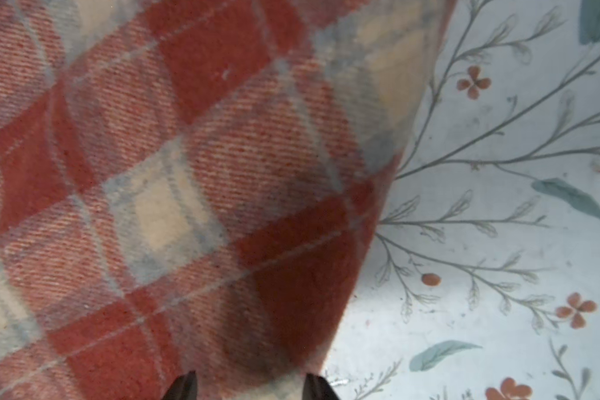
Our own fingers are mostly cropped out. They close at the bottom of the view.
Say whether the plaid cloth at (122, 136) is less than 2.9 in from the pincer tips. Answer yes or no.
no
